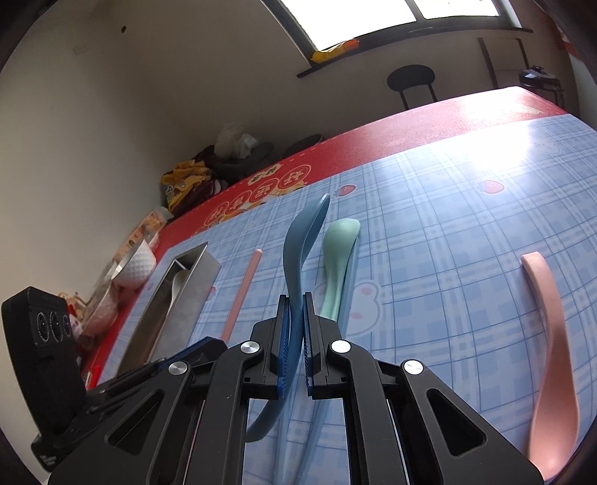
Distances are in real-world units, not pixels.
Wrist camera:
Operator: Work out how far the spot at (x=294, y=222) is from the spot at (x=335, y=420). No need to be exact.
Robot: My estimate is 12 centimetres.
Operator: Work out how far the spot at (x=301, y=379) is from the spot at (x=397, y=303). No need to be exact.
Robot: My estimate is 8 centimetres.
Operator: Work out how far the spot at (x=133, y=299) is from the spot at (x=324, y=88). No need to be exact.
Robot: My estimate is 117 centimetres.
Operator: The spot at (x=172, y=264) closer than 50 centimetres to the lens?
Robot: yes
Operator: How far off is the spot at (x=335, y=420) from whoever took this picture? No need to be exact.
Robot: Looks like 11 centimetres.
